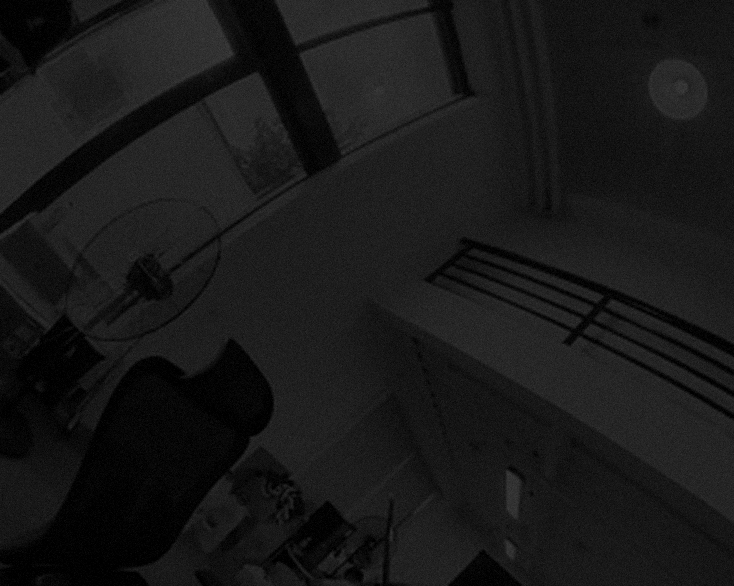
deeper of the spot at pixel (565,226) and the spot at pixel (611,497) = spot at pixel (565,226)
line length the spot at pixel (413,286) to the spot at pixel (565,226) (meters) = 1.9
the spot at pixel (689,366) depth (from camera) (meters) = 2.0
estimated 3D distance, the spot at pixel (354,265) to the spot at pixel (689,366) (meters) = 2.7
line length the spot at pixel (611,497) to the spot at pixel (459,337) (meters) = 1.8
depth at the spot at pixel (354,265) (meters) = 3.3
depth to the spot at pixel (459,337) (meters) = 2.7
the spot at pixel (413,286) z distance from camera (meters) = 3.5
